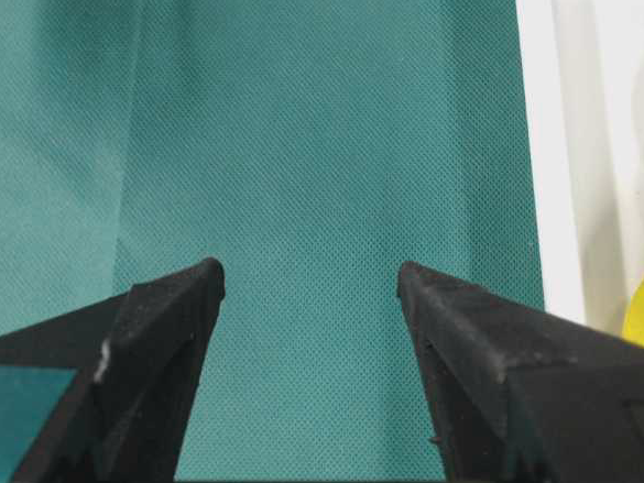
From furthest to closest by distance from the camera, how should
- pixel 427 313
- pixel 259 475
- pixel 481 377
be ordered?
pixel 259 475
pixel 427 313
pixel 481 377

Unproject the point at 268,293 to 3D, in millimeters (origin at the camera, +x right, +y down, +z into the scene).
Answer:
(-18, 17, 236)

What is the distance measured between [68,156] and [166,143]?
0.03m

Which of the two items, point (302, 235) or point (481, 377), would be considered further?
point (302, 235)

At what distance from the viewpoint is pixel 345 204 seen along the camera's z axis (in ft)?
0.80

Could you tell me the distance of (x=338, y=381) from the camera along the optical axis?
9.11 inches

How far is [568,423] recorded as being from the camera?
3.10 inches

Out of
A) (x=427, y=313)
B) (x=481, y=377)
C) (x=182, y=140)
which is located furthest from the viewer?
(x=182, y=140)

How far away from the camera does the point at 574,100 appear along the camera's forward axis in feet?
0.81

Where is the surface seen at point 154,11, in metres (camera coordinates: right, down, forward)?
(-0.059, -0.081, 0.254)

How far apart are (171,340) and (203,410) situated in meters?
0.12

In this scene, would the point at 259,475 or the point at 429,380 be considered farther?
the point at 259,475

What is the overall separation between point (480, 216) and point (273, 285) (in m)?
0.07

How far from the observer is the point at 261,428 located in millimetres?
228

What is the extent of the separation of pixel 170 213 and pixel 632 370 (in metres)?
0.18

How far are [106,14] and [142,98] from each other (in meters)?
0.03

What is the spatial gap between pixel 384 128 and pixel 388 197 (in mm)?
25

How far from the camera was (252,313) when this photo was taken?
0.23 m

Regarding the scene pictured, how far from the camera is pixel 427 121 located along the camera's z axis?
9.78 inches

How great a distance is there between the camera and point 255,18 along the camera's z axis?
255 millimetres

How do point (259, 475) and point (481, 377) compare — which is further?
point (259, 475)

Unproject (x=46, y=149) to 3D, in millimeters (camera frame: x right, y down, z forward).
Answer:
(-93, -31, 244)

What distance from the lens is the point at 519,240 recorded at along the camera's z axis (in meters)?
0.24
